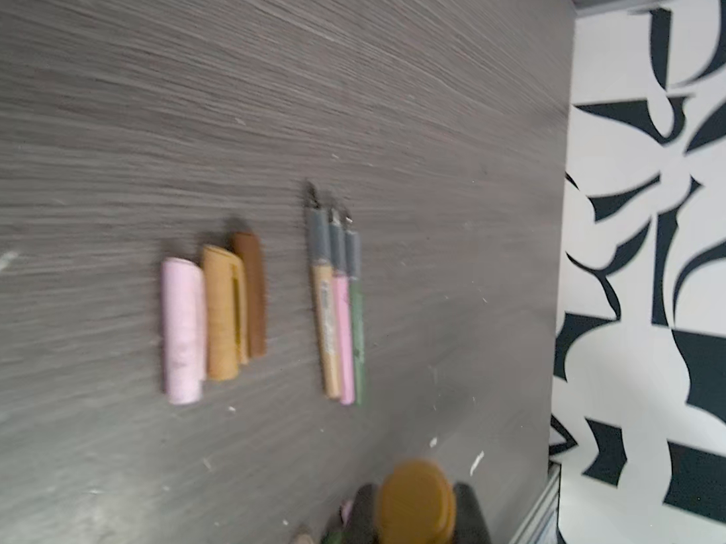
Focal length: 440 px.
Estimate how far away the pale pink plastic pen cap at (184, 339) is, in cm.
17.7
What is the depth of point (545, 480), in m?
0.72
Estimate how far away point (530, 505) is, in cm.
66.5
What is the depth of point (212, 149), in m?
0.21
